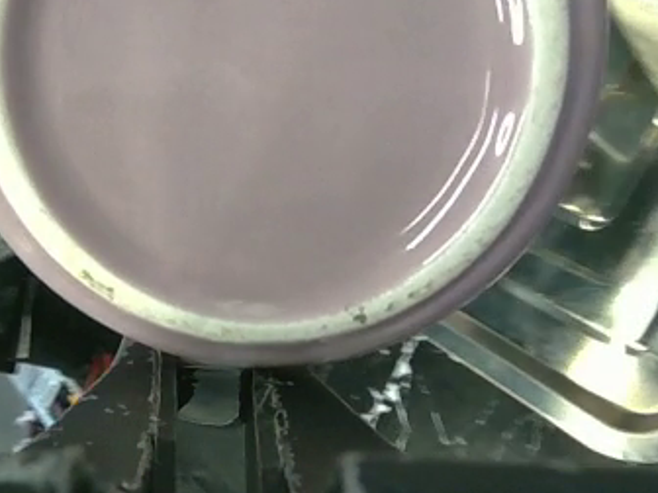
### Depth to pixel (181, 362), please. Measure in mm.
The camera sees pixel (181, 362) at a depth of 111 mm.

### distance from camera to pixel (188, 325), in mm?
Pixel (188, 325) is at a depth of 102 mm.

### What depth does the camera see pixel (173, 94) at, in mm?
From where the picture was taken, pixel (173, 94) is about 96 mm away.

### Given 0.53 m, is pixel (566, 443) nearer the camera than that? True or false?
True.

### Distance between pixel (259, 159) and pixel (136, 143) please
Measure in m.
Straight-line distance, pixel (259, 159) to pixel (136, 143): 0.016 m.

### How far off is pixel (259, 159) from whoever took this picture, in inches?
From the lens, pixel (259, 159) is about 3.9 in away.

